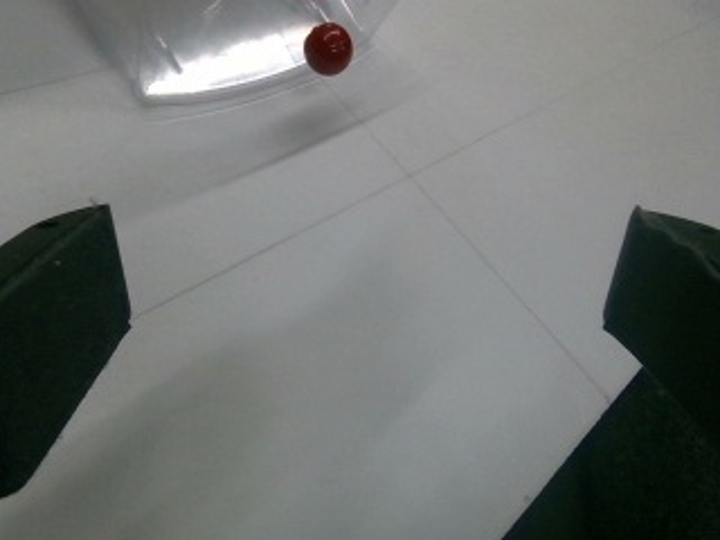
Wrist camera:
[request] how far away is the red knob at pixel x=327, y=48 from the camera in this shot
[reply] 16.7 cm
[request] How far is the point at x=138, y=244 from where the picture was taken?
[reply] 14.4 cm
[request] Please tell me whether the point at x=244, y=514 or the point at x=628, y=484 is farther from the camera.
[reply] The point at x=628, y=484
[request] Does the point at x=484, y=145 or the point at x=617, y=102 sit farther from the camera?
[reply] The point at x=617, y=102
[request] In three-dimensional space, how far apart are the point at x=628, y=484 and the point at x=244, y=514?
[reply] 11.8 cm
